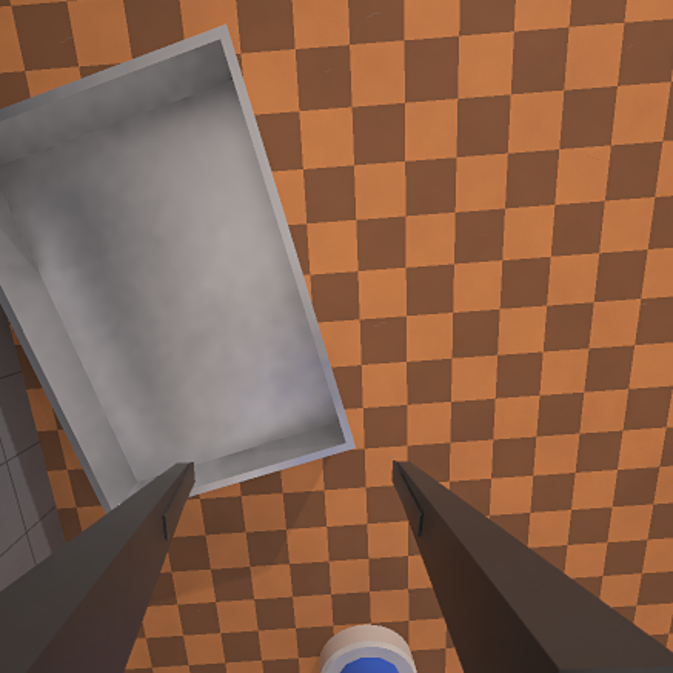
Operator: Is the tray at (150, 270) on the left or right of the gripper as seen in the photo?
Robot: Left.
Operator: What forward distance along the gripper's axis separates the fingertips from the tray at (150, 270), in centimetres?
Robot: 14.1 centimetres.
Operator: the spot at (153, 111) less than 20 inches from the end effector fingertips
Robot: Yes.
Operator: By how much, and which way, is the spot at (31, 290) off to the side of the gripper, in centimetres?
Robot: Left: 18.0 centimetres.
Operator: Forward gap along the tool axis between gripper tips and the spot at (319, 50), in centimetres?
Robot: 14.6 centimetres.
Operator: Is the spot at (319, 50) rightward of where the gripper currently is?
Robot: Yes.
